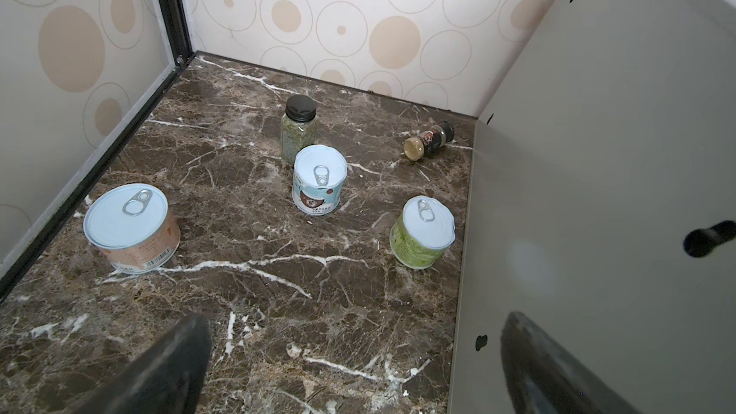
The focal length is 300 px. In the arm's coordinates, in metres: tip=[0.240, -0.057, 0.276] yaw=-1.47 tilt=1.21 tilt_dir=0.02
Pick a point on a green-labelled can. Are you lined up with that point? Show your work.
Green-labelled can: at (423, 236)
Going straight down, the gripper lands at: (290, 413)
Error right in the picture ≈ 0.143 m
Error up in the picture ≈ 0.163 m
Picture right, in the arm's axes = (cos(yaw), sin(yaw)) = (cos(-1.47), sin(-1.47)) = (0.101, -0.995)
Picture up, in the arm's axes = (-sin(yaw), cos(yaw)) = (0.995, 0.101)
Move = error right · picture right + error up · picture up = 0.143 · (0.101, -0.995) + 0.163 · (0.995, 0.101) = (0.177, -0.126) m
New position = tip + move = (0.240, -0.057) + (0.177, -0.126) = (0.417, -0.183) m
Length of the move = √(0.177² + (-0.126)²) = 0.217 m
Lined up (within 0.02 m)? 0.217 ≥ 0.02, so no
